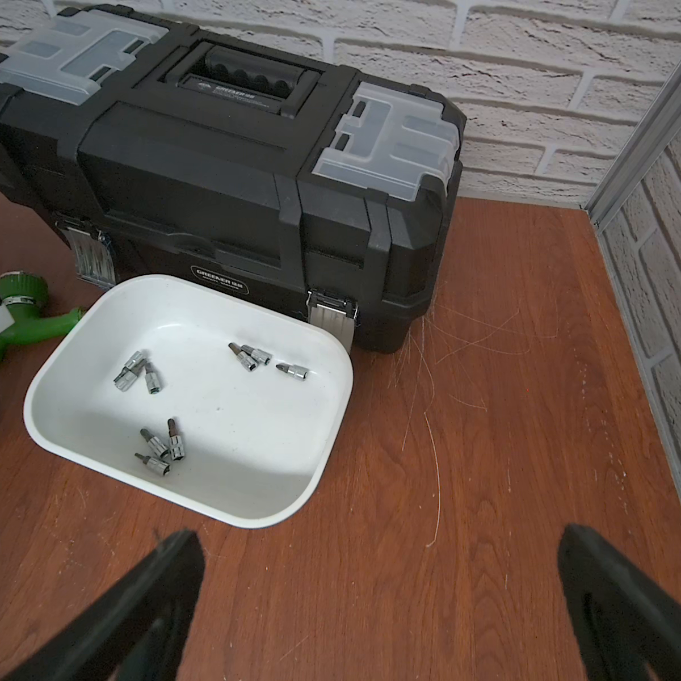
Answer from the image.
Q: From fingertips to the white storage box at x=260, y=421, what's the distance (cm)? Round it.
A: Approx. 30 centimetres.
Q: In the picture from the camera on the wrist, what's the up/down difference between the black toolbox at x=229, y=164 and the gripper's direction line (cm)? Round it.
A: Up by 7 centimetres.
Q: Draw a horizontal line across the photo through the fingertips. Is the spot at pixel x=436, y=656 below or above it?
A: Below.
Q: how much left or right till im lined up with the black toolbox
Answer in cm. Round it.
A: Left by 12 centimetres.
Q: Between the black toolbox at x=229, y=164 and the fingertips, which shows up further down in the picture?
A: The fingertips.
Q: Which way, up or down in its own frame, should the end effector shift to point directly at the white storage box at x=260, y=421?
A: Down.
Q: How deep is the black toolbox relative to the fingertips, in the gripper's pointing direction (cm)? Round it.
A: Approx. 25 centimetres.
